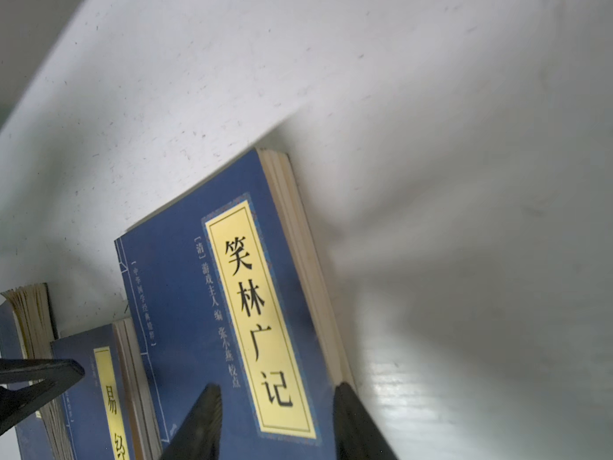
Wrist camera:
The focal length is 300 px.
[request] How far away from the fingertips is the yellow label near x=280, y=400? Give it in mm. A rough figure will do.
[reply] 33
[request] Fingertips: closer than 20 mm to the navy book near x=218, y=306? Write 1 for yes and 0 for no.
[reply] 0
